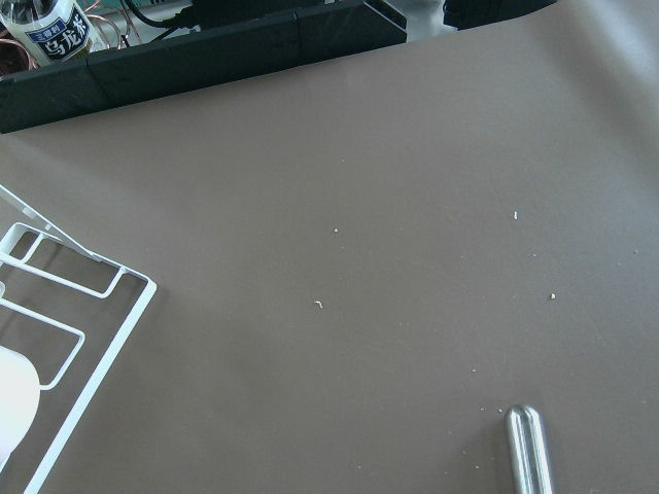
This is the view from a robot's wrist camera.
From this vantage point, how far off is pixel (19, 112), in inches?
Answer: Its depth is about 17 in.
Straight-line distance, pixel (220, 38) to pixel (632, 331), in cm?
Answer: That's roughly 40 cm.
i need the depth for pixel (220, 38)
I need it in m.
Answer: Roughly 0.41 m from the viewpoint.
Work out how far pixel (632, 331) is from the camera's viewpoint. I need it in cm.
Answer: Estimated at 35 cm.
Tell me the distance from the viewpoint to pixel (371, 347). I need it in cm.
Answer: Close to 35 cm.
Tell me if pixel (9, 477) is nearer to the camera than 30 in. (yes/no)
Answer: yes
